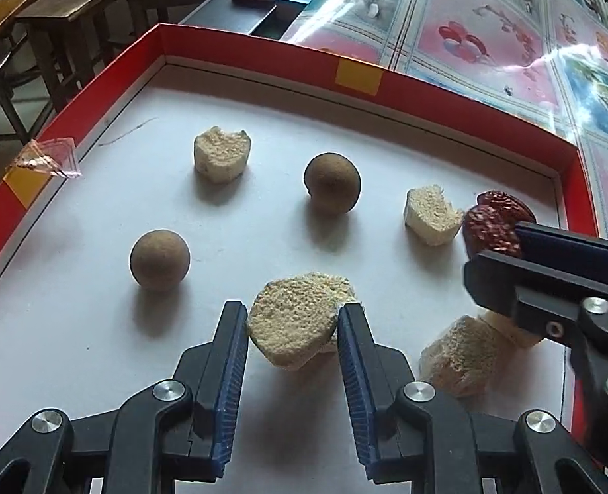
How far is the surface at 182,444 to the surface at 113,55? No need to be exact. Looks like 163 centimeters.
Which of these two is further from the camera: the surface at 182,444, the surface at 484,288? The surface at 484,288 is the farther one.
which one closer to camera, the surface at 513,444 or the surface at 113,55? The surface at 513,444 is the nearer one.
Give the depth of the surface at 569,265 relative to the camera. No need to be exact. About 12 centimeters.
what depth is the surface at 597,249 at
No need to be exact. I'd say 11 centimeters.
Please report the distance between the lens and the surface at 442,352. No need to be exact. It's about 13 centimeters away.
